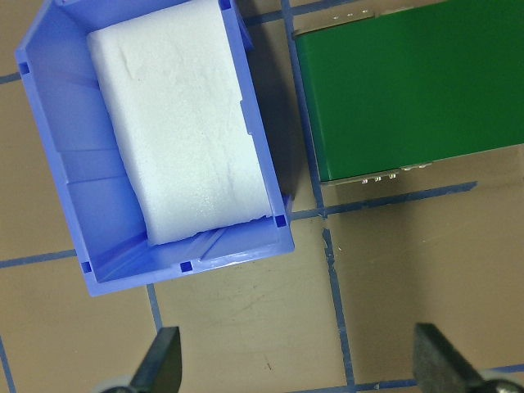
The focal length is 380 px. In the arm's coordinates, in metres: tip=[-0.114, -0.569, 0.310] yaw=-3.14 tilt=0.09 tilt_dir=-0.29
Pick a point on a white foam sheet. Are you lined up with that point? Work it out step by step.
White foam sheet: at (164, 67)
Spot straight below the gripper: (298, 221)
Gap right in the picture ≈ -0.149 m
Gap up in the picture ≈ 0.184 m
Picture right, in the arm's axes = (cos(yaw), sin(yaw)) = (cos(-3.14), sin(-3.14)) = (-1.000, -0.002)
Picture up, in the arm's axes = (-sin(yaw), cos(yaw)) = (0.002, -1.000)
Move = gap right × picture right + gap up × picture up = -0.149 × (-1.000, -0.002) + 0.184 × (0.002, -1.000) = (0.149, -0.184) m
Target = tip + move = (-0.114, -0.569) + (0.149, -0.184) = (0.035, -0.753) m
Length of the move = √(0.149² + (-0.184)²) = 0.237 m
Lined up (within 0.02 m)? 0.237 ≥ 0.02, so no
